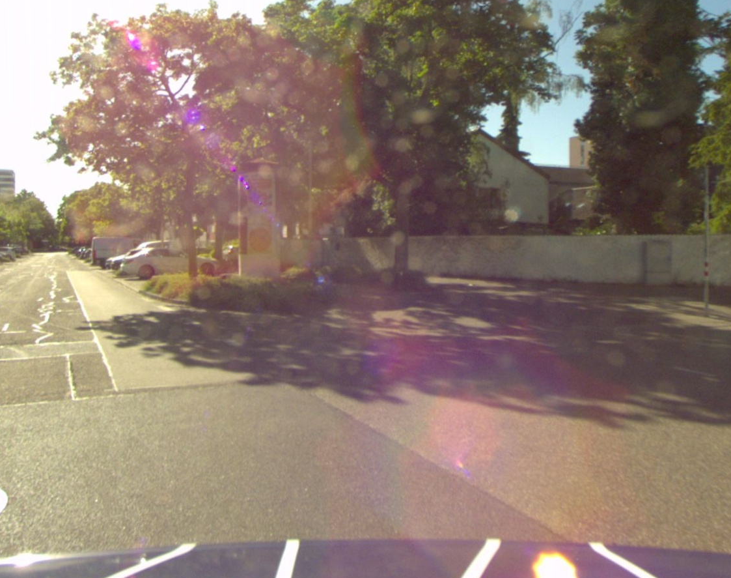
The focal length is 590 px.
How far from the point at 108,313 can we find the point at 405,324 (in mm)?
6889

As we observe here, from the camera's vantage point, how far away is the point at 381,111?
13.6 m

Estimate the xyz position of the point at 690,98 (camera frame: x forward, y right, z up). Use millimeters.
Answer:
(20098, 10258, 6157)

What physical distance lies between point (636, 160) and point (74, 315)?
17803 mm

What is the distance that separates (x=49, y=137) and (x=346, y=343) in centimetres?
1034

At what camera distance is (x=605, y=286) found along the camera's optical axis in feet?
67.6

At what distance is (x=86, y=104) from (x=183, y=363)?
1157 centimetres

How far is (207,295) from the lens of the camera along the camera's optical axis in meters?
14.7

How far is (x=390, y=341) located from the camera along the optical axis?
10.7m

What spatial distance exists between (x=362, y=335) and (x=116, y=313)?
627cm

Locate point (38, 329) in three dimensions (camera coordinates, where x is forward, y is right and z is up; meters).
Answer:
(10.83, -6.37, -0.79)

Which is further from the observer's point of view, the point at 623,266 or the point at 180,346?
the point at 623,266

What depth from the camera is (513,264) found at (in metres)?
21.5

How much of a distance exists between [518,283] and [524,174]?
19.7 meters

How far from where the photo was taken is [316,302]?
1443cm

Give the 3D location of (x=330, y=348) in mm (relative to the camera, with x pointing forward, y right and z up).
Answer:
(9618, -632, -944)

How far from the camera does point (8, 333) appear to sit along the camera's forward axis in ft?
33.6

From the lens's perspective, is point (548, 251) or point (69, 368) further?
point (548, 251)

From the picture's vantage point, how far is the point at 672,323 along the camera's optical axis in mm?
13602

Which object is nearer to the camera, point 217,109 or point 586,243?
point 217,109

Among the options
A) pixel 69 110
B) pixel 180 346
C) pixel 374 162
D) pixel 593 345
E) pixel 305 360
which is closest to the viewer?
pixel 305 360

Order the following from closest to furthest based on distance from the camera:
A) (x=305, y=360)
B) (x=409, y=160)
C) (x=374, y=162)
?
(x=305, y=360), (x=409, y=160), (x=374, y=162)

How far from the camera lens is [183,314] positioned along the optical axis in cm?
1351
